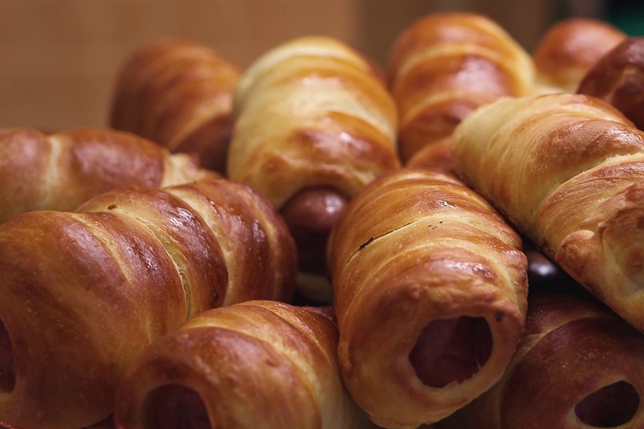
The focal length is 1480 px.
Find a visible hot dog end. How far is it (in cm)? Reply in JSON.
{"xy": [313, 223], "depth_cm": 47.8}
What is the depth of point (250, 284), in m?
0.433
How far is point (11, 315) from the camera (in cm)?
38.3
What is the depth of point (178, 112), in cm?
58.0
